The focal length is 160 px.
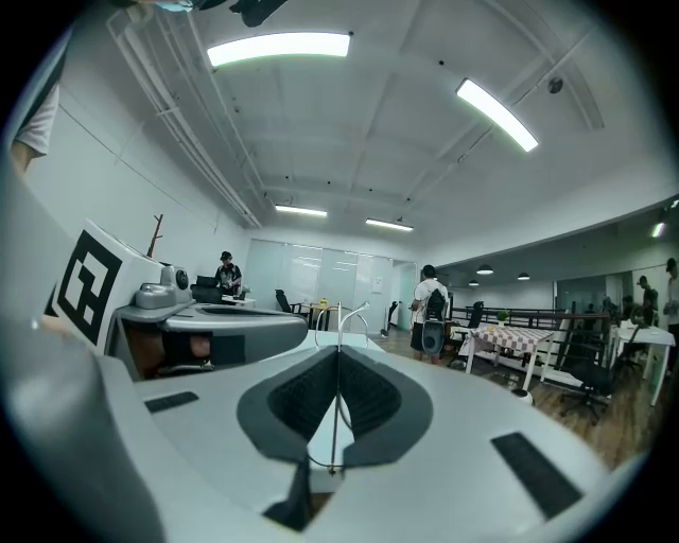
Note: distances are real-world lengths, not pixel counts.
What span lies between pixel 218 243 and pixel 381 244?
14.211 ft

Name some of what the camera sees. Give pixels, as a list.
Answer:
- glasses (342, 315)

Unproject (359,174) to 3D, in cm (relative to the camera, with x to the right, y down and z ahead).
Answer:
(43.8, -207.1, 314.6)

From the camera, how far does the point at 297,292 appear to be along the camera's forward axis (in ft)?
13.63

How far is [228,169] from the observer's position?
257.5 centimetres

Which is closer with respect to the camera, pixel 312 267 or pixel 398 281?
pixel 312 267

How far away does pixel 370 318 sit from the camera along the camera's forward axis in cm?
434.3

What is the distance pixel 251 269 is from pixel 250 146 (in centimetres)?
299.2

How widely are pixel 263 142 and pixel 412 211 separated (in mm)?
3829

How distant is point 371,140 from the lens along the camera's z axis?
88.02 inches

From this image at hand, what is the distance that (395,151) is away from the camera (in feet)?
7.78

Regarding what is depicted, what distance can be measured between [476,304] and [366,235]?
10.949ft

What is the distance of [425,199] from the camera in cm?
356.4

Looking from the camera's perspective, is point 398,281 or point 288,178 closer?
point 288,178

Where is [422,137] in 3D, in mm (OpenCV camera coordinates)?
(1343, -2127, 1947)

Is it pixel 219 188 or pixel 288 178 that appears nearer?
pixel 219 188

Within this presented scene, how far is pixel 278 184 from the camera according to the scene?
3427mm

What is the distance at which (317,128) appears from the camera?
2.10m
